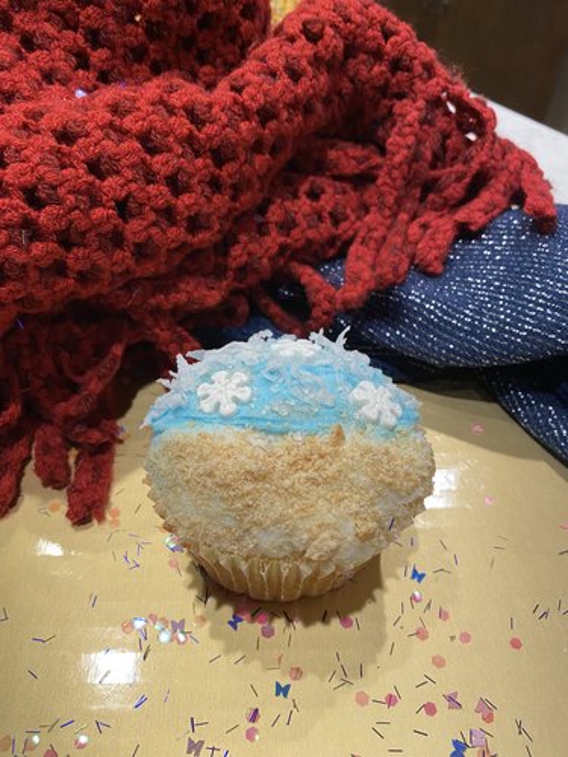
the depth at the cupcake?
0.26 meters
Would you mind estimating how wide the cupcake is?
0.07 meters
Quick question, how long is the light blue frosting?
0.07 meters
